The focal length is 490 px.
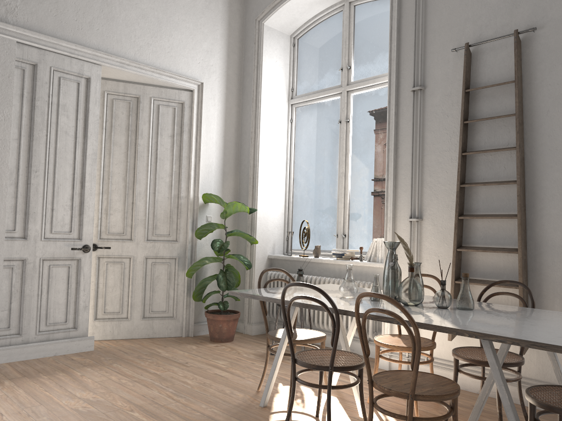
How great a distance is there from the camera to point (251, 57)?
6.01 m

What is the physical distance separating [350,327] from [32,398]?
232 cm

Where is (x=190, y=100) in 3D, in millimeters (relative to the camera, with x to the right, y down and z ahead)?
(-1044, -1319, 5593)

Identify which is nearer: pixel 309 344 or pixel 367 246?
pixel 309 344

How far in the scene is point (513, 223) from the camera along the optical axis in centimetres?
368

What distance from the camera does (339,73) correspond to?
222 inches

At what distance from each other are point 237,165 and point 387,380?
13.1 feet

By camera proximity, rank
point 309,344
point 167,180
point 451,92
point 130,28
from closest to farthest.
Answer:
point 309,344 < point 451,92 < point 130,28 < point 167,180

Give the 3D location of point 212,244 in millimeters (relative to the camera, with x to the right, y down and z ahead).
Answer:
(-732, 320, 5173)

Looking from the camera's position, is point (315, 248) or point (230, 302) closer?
point (315, 248)

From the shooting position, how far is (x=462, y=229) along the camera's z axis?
396cm

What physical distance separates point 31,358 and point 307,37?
466 centimetres

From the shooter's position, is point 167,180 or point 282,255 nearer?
point 167,180

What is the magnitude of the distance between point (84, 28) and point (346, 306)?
379 cm

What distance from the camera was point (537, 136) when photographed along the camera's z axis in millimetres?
3592

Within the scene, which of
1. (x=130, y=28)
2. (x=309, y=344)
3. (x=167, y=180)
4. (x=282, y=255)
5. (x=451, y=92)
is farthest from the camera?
(x=282, y=255)

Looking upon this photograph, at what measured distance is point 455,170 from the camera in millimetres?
4035

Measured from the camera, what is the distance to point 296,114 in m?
6.11

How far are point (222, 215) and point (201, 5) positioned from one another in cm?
248

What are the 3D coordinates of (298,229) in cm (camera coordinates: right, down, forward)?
(22, 19, 597)

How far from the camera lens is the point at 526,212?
362 cm

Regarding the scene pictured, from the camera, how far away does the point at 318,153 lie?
5.82m

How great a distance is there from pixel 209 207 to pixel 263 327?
157 centimetres
